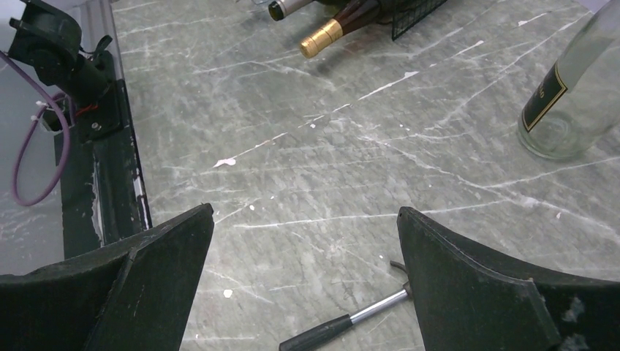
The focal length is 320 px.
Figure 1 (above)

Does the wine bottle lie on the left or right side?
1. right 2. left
1
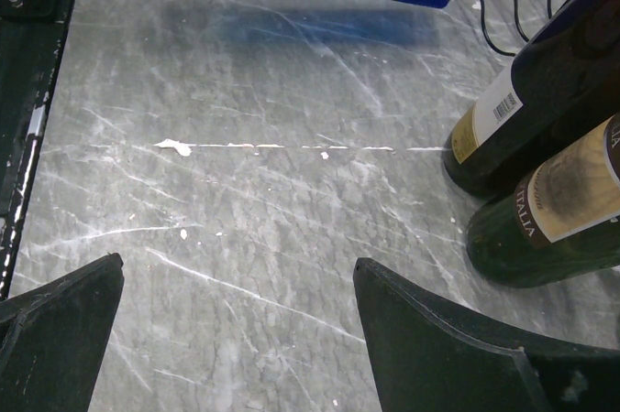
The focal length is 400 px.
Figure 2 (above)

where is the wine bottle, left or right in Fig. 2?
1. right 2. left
1
